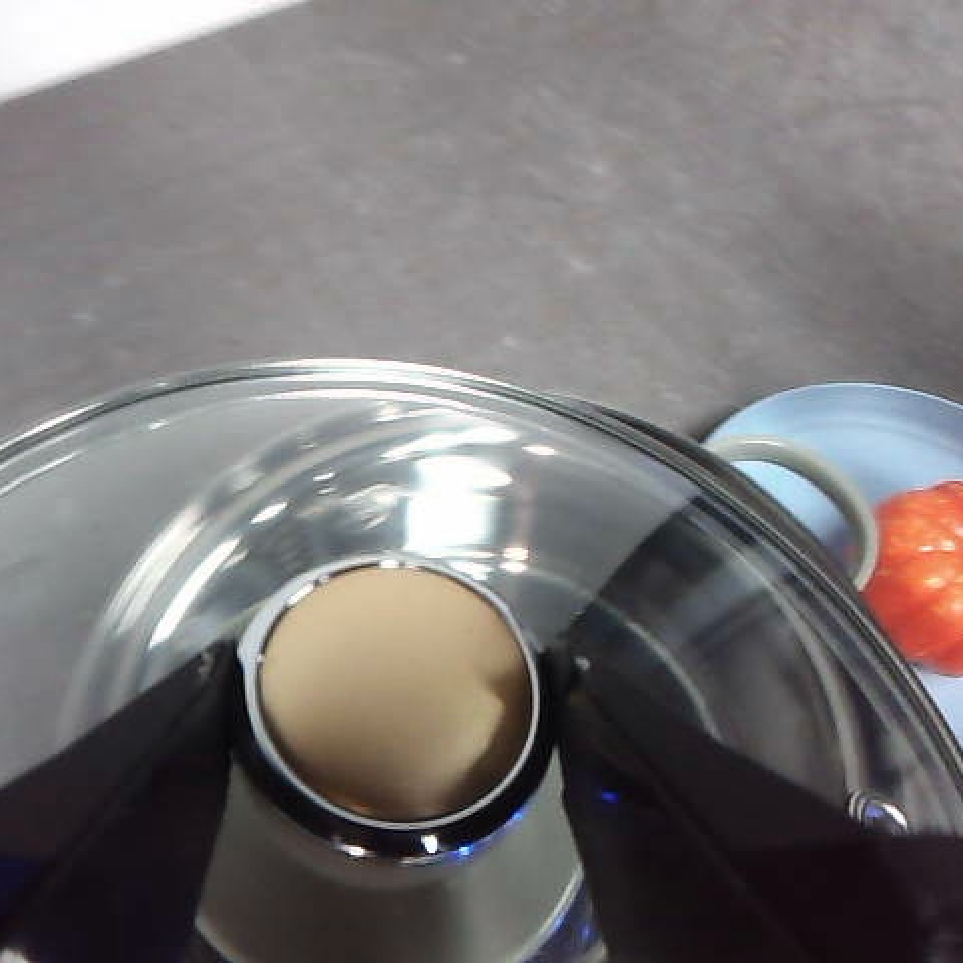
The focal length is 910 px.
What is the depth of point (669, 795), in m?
0.090
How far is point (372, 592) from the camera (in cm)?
12.4
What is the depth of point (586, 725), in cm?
11.4
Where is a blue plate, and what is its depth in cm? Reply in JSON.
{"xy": [859, 432], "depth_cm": 47.7}
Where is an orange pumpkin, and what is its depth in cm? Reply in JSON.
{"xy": [947, 572], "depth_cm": 36.8}
